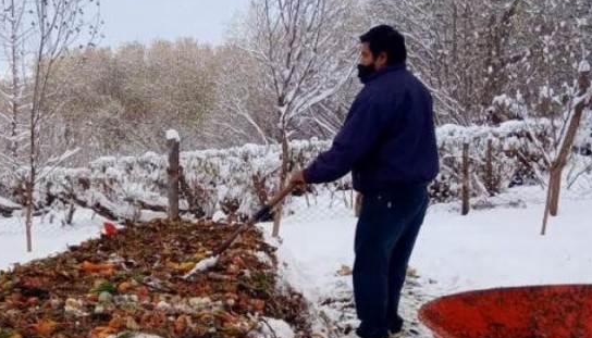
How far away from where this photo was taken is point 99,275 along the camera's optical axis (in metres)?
3.65

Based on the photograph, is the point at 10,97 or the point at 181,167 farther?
the point at 10,97

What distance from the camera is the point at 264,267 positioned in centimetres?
429

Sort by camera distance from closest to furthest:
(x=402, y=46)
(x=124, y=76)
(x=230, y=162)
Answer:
(x=402, y=46) < (x=230, y=162) < (x=124, y=76)

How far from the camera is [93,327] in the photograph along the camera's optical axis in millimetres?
2662

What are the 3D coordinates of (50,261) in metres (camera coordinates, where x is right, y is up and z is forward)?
(-1.62, -0.61, 4.09)

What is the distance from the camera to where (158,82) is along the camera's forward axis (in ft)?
111

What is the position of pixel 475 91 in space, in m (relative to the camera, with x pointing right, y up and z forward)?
(3.54, 1.53, 13.04)

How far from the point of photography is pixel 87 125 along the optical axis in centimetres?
2828

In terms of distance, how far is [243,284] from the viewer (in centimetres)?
365

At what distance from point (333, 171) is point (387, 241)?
21.8 inches

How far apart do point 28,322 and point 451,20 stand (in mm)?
13013

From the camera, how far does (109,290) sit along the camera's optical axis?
10.7 ft

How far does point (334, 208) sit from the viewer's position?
36.4ft

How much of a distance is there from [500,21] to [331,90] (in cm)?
492

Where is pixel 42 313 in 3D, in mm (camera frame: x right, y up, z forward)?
(-1177, -673, 2863)

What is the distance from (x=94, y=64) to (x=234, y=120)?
45.8 ft

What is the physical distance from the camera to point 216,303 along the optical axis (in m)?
3.13

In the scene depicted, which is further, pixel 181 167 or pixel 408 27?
pixel 408 27

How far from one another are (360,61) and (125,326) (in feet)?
6.76

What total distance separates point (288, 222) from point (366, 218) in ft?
22.6

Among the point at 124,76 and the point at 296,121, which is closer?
the point at 296,121

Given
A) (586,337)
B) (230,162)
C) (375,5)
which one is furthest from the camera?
(375,5)
